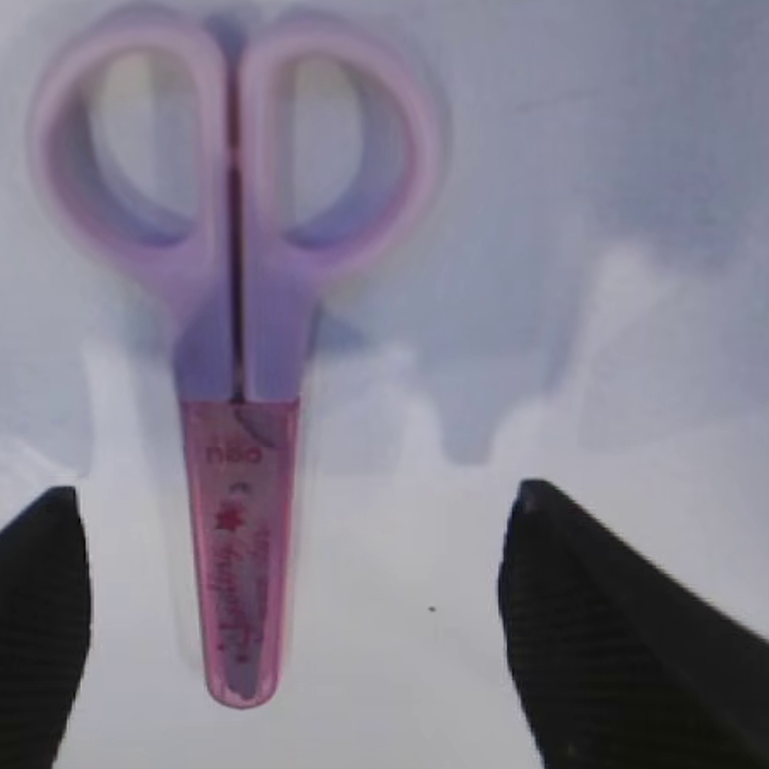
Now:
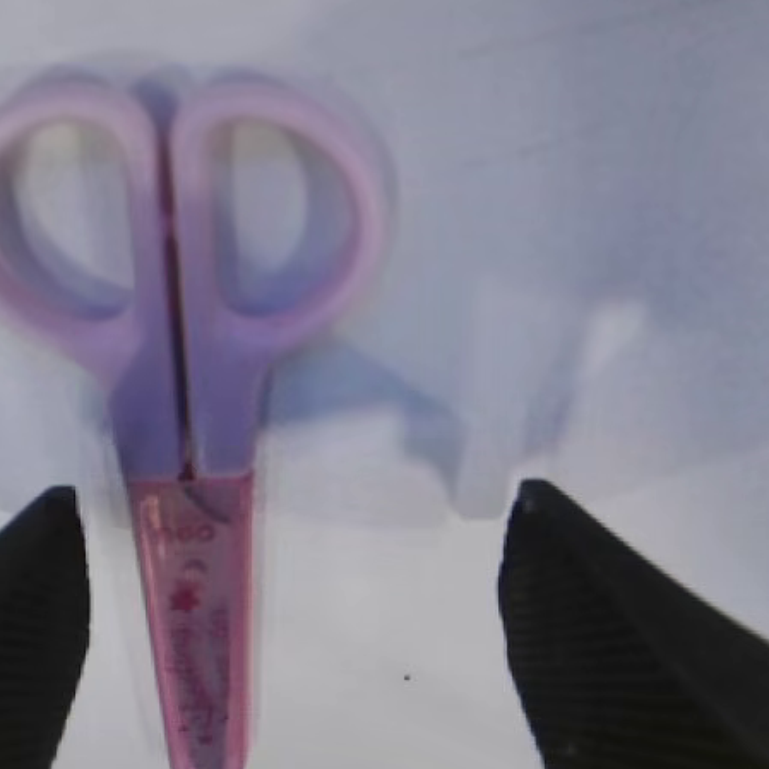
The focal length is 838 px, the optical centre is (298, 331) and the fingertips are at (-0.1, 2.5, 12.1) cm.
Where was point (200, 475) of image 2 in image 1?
[250, 400]
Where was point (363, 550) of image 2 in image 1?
[395, 485]
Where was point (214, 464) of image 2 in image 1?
[264, 390]
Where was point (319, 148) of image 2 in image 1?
[381, 86]
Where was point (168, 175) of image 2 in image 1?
[235, 108]
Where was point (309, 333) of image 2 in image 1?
[358, 268]
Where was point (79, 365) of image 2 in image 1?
[142, 288]
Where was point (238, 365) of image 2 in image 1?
[291, 296]
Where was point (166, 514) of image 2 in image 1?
[217, 435]
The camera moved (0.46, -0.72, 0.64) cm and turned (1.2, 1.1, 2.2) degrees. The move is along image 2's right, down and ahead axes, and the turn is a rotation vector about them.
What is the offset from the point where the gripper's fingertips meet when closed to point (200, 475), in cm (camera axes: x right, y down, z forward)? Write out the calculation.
In image 1: (250, 400)
Lens distortion: small
Without the rotation = (250, 400) rotated by (-1.2, -1.1, -2.2) degrees = (237, 420)
Shift in y = 420 - 475 = -55 px
Pixels from centre = 420 - 331 = 89 px
Depth = (focal length * move down - pixels from centre * move ahead) / shift = (838 * (-0.72) - 89 * 0.64) / (-55) = (-603.36 - 56.96) / (-55) = -660.32 / (-55) = 12.0 cm
Right of the camera = (x - centre x) * depth / focal length = (200 - 298) * 12.0 / 838 = -1.4 cm
Down from the camera = (y - centre y) * depth / focal length = (475 - 331) * 12.0 / 838 = 2.1 cm
Offset = (right, down, depth) - fingertips = (-1.4, 2.1, 12.0) - (-0.1, 2.5, 12.1) = (-1.3, -0.4, -0.1) cm
Would closing now pinch that exact spot? yes
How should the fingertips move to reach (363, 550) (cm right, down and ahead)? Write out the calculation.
In image 1: (395, 485)
Lens distortion: small
Without the rotation = (395, 485) rotated by (-1.2, -1.1, -2.2) degrees = (385, 499)
Shift in y = 499 - 550 = -51 px
Pixels from centre = 499 - 331 = 168 px
Depth = (focal length * move down - pixels from centre * move ahead) / shift = (838 * (-0.72) - 168 * 0.64) / (-51) = (-603.36 - 107.52) / (-51) = -710.88 / (-51) = 13.9 cm
Right of the camera = (x - centre x) * depth / focal length = (363 - 298) * 13.9 / 838 = 1.1 cm
Down from the camera = (y - centre y) * depth / focal length = (550 - 331) * 13.9 / 838 = 3.6 cm
Offset = (right, down, depth) - fingertips = (1.1, 3.6, 13.9) - (-0.1, 2.5, 12.1) = (1.2, 1.1, 1.8) cm
Would closing now pinch that exact spot? maybe
